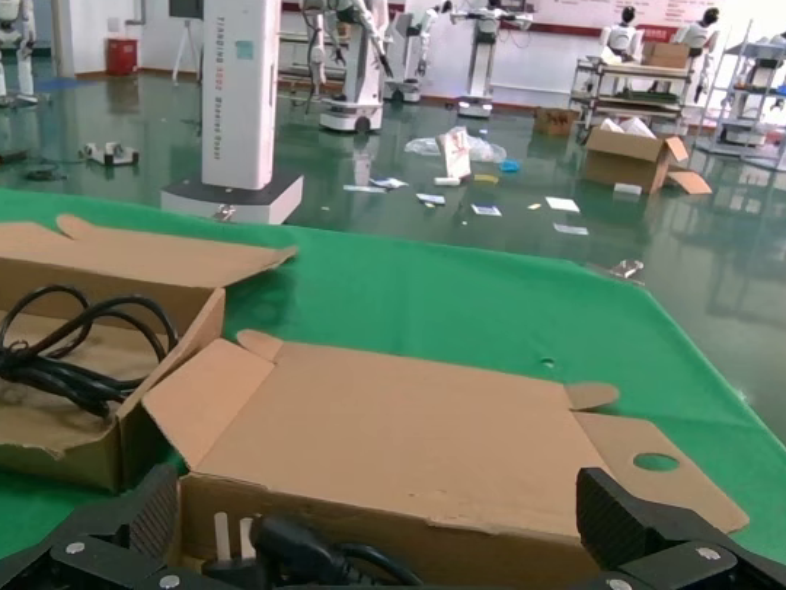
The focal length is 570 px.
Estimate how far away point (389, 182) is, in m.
4.016
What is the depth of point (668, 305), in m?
2.563
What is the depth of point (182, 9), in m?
6.788
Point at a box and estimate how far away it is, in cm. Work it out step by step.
Location: (441, 465)
Opposite edges: (168, 438), (729, 500)
Size in the image = √((729 - 168)² + (500 - 438)²) = 564 px
Physical size ≈ 30.6 cm
Distance = focal length × physical size / size in the image = 570 × 30.6 / 564 = 30.9 cm
